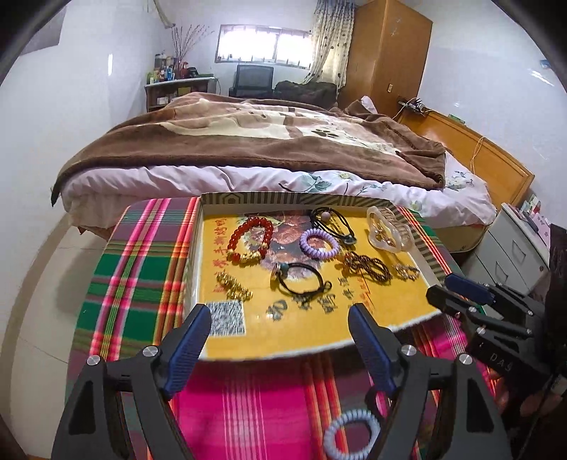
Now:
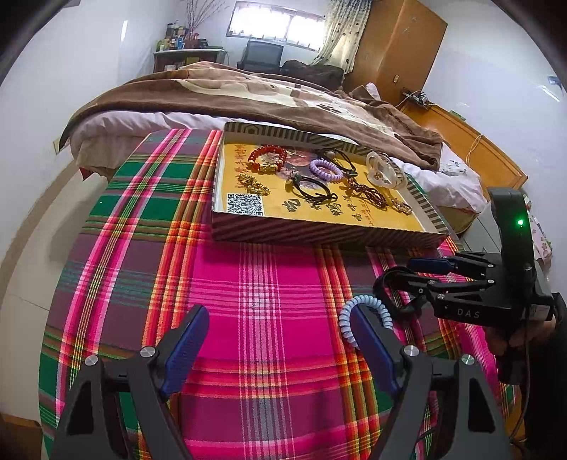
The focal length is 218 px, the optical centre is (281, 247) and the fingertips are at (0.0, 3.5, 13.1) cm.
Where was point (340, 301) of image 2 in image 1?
[327, 419]
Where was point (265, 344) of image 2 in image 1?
out of view
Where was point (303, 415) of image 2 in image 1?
out of view
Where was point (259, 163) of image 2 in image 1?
[239, 252]
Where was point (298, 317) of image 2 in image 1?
[282, 440]
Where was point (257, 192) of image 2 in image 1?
[237, 297]
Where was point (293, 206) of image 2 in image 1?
[279, 312]
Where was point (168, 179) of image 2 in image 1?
[145, 282]
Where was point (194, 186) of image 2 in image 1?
[171, 292]
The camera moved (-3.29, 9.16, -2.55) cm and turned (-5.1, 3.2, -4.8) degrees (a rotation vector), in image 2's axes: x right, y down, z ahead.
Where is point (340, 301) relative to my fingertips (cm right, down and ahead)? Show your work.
Match in image 1: (327, 419)
Lens distortion: too large to triangulate
Depth by eye ~ 18.3 cm
Right of the camera ~ 5.2 cm
Down from the camera ~ 4.7 cm
Offset = (right, down, depth) - fingertips = (5.2, 4.7, 18.3) - (0.0, 3.5, 13.1) = (5.2, 1.2, 5.2) cm
If I closed now, would that point be between the fingertips? no
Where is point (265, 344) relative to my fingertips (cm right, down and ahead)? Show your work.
Match in image 1: out of view, so can't triangulate
Depth by eye ~ 14.4 cm
Right of the camera ~ -1.1 cm
Down from the camera ~ 6.9 cm
Offset = (right, down, depth) - fingertips = (-1.1, 6.9, 14.4) - (0.0, 3.5, 13.1) = (-1.1, 3.4, 1.3) cm
If I closed now, would that point be between the fingertips? no
